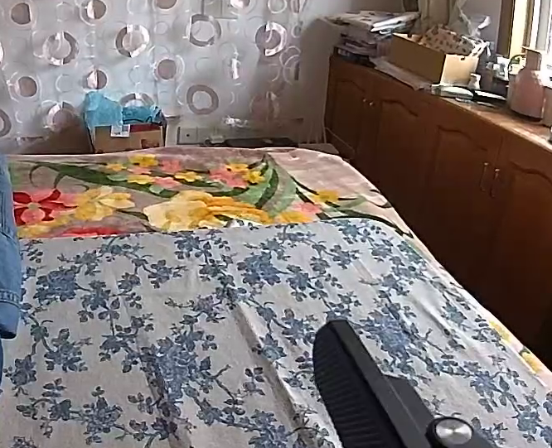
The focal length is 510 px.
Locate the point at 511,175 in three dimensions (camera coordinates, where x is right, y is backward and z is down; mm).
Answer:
(724, -1438, -132)

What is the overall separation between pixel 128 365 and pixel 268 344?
125 millimetres

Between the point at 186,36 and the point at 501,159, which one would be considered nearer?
the point at 501,159

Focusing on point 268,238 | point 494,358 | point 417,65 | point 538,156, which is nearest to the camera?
point 494,358

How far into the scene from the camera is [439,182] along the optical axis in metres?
1.718

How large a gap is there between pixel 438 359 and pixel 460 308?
9.8cm

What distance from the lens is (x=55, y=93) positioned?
185.4 centimetres

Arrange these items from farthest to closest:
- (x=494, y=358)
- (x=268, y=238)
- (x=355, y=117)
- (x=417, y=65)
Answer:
(x=355, y=117)
(x=417, y=65)
(x=268, y=238)
(x=494, y=358)

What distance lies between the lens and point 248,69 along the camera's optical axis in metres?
2.098

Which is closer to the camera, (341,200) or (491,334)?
(491,334)

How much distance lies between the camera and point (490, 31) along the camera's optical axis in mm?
1823

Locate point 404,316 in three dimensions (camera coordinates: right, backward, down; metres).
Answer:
(0.135, -0.515, 0.095)

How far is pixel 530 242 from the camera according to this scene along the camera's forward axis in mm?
1387

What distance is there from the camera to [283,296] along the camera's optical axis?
0.520 meters

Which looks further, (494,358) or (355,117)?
(355,117)

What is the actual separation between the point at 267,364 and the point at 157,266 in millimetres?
177

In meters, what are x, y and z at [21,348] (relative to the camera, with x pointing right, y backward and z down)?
(-0.211, -0.389, 0.109)

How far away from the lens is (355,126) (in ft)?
6.936

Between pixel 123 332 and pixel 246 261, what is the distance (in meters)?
0.176

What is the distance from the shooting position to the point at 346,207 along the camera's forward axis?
1.315 meters

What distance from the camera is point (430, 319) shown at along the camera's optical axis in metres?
0.515

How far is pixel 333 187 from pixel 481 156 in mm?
530

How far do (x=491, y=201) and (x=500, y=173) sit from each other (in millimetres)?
94
